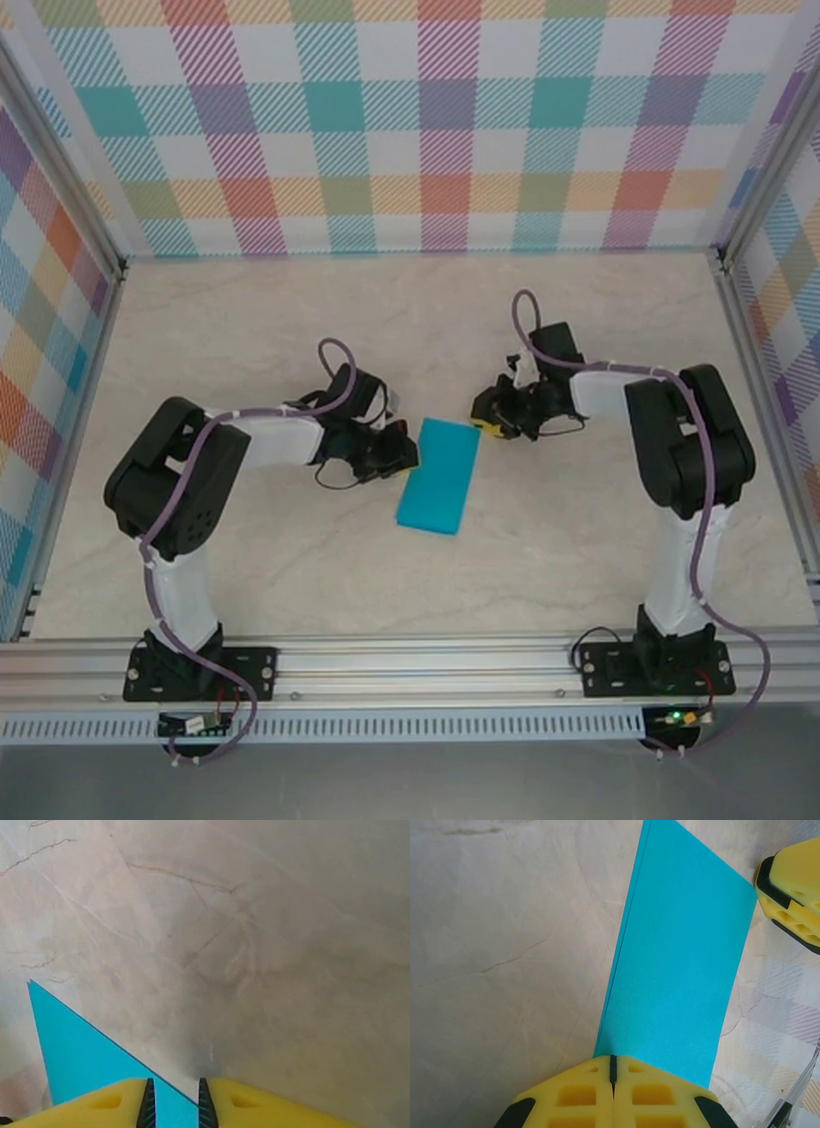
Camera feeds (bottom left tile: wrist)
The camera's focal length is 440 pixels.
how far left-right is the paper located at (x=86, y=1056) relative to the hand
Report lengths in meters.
It's 0.028 m left.
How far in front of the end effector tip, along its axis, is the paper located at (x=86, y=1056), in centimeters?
Estimated 3.8 cm.
